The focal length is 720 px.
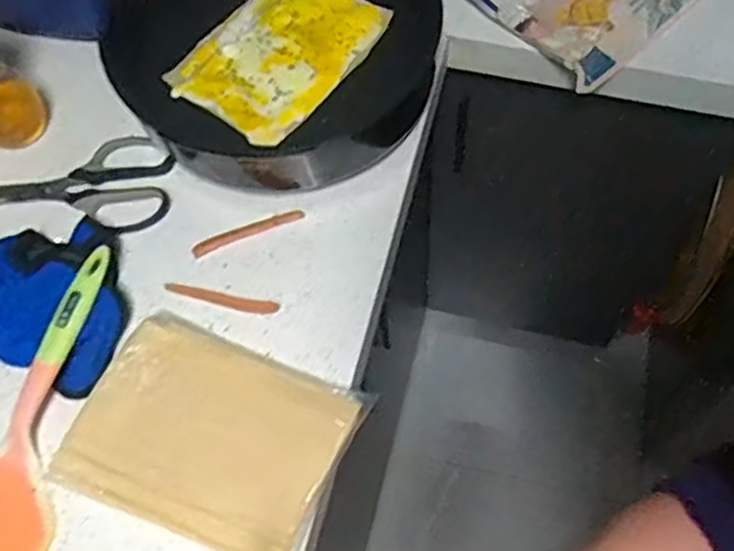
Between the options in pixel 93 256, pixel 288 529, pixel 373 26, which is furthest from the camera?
pixel 373 26

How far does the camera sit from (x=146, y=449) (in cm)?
56.4

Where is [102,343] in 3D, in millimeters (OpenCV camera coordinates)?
(-211, 54, 600)

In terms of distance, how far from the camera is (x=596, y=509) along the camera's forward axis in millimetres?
1497

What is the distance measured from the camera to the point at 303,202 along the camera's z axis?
0.66 metres

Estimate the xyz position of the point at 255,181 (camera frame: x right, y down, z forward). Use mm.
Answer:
(-98, -84, 647)

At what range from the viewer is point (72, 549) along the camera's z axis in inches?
21.72

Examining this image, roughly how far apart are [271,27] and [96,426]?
0.39 meters

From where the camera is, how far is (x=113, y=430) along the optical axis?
0.57 m

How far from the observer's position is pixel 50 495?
0.56m

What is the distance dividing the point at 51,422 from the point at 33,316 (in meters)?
0.09

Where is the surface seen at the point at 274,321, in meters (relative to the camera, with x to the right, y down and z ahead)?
(-0.077, 0.039, 0.620)

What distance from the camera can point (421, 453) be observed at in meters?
1.48

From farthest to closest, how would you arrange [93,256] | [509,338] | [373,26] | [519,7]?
1. [509,338]
2. [519,7]
3. [373,26]
4. [93,256]

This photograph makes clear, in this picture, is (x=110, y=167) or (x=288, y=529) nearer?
(x=288, y=529)

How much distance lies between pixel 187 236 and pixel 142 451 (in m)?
0.19

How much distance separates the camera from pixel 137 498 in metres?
0.55

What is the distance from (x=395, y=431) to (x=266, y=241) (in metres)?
0.91

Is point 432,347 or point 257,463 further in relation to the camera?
point 432,347

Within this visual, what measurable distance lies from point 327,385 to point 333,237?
136 mm

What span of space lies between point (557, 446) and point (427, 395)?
0.30 metres

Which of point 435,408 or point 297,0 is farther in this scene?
point 435,408

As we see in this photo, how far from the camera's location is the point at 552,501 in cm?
150.0
